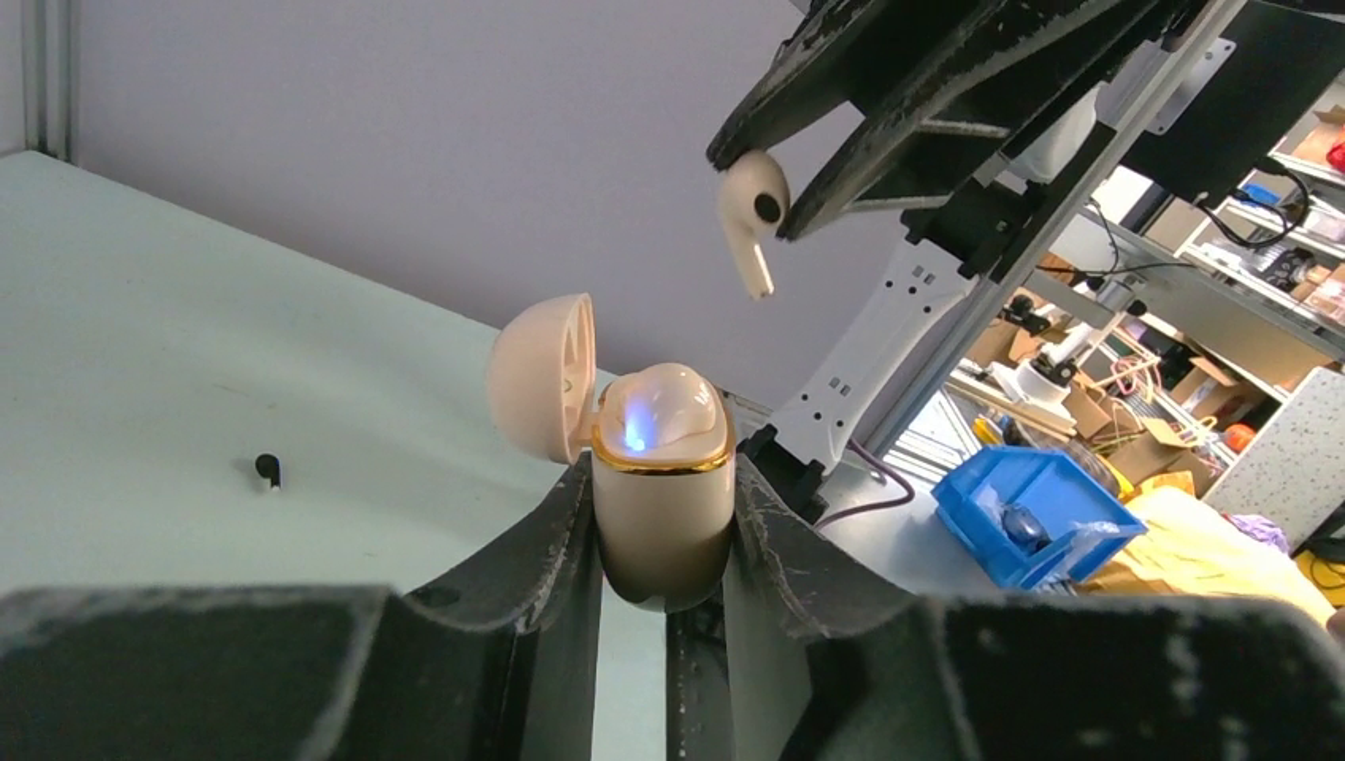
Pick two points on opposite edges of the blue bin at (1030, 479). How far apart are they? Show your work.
Real span ≈ 22.2 cm
Edge pixels: (981, 452), (1089, 576)
Span in pixels = √((1089 − 981)² + (576 − 452)²) = 164 px
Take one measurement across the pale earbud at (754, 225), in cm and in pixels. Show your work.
Real span ≈ 3.0 cm
Edge pixels: (754, 151), (754, 298)
Span in pixels = 298 − 151 = 147 px
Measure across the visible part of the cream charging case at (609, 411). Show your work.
Real span ≈ 5.0 cm
Edge pixels: (533, 306), (722, 569)
Span in pixels = √((722 − 533)² + (569 − 306)²) = 324 px
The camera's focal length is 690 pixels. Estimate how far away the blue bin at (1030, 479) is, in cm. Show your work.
Distance = focal length × real span ÷ span in pixels = 690 × 22.2 ÷ 164 = 93.4 cm
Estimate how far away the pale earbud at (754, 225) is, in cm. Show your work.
Distance = focal length × real span ÷ span in pixels = 690 × 3.0 ÷ 147 = 14.1 cm
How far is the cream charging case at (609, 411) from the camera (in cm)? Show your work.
Distance = focal length × real span ÷ span in pixels = 690 × 5.0 ÷ 324 = 10.6 cm
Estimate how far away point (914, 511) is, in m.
0.88
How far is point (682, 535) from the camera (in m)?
0.10
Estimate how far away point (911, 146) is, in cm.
16.4
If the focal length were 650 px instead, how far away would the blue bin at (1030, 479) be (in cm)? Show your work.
Distance = focal length × real span ÷ span in pixels = 650 × 22.2 ÷ 164 = 88.0 cm
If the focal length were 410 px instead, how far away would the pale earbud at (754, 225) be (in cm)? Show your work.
Distance = focal length × real span ÷ span in pixels = 410 × 3.0 ÷ 147 = 8.4 cm
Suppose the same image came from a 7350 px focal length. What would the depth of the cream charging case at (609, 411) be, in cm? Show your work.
Distance = focal length × real span ÷ span in pixels = 7350 × 5.0 ÷ 324 = 113.4 cm
